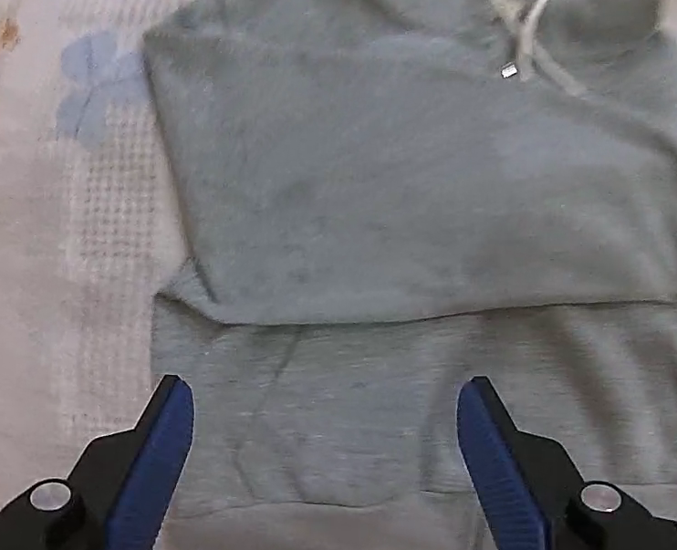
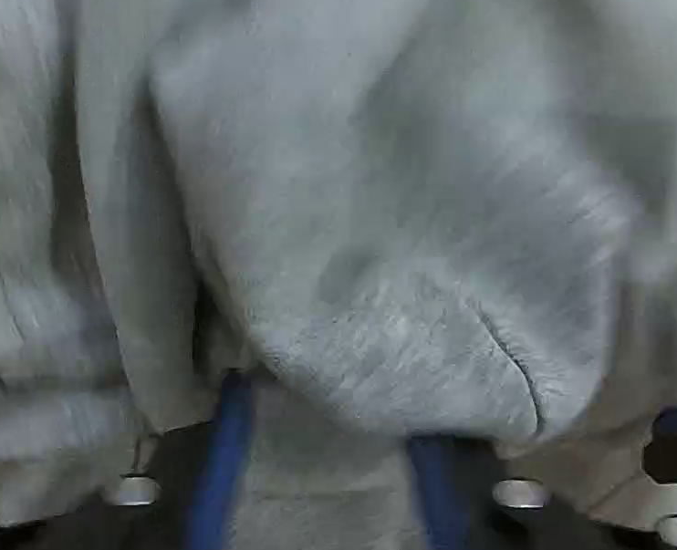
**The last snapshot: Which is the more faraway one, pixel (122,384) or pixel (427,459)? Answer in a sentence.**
Comparing pixel (427,459) and pixel (122,384), the more distant object is pixel (122,384).

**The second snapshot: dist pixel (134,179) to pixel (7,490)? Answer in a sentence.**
A straight line from pixel (134,179) to pixel (7,490) would be 11.1 centimeters long.

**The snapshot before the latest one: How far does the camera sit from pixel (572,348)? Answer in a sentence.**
Relative to the camera, pixel (572,348) sits at a depth of 35.2 centimeters.

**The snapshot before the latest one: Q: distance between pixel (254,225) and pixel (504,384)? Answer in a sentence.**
The distance from pixel (254,225) to pixel (504,384) is 19.1 centimeters.

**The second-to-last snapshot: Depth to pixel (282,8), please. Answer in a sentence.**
Pixel (282,8) has a depth from the camera of 36.2 centimeters.

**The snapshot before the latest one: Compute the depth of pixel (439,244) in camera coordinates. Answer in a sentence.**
From the lens, pixel (439,244) is about 35.1 centimeters away.

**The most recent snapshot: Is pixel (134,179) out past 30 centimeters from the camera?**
nope

